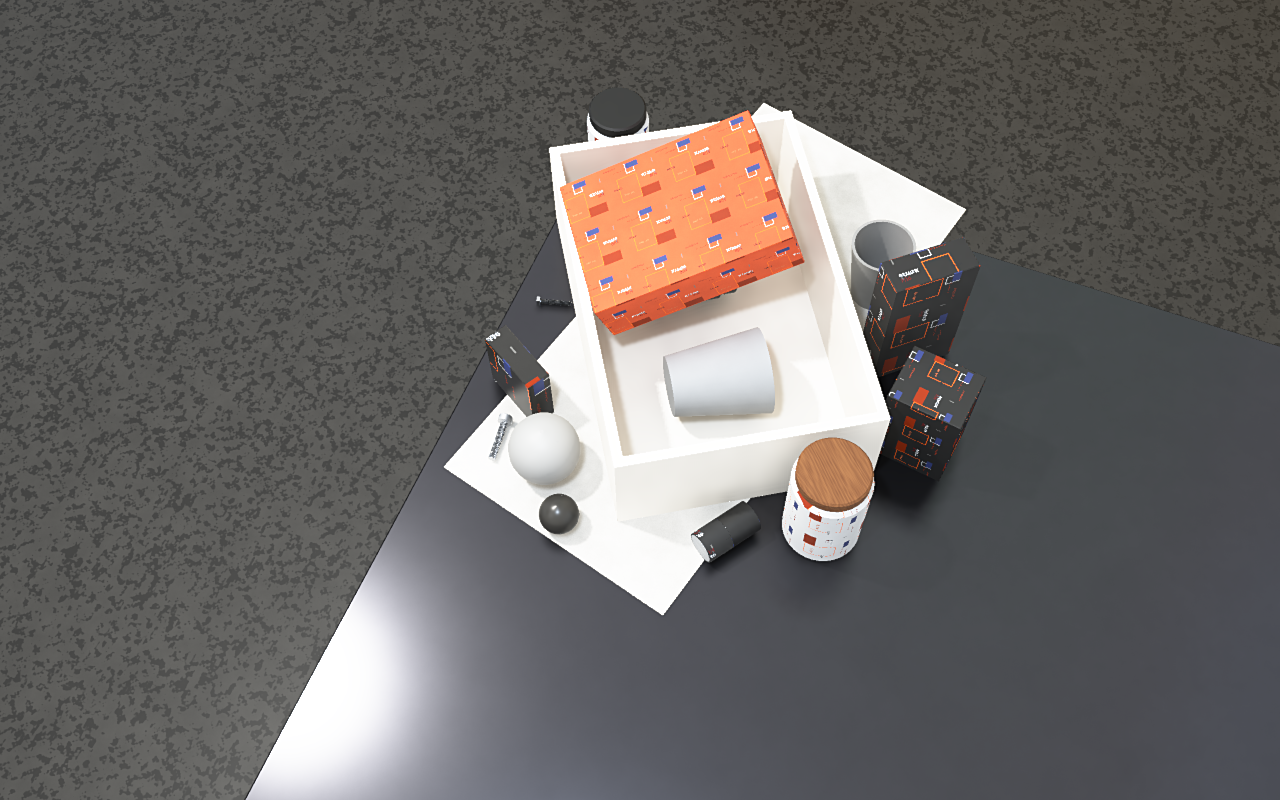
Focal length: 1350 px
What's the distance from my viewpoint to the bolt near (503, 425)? ~1.37 meters
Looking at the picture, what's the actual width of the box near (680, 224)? ~0.21 meters
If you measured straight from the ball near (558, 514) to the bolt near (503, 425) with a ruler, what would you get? ~0.13 meters
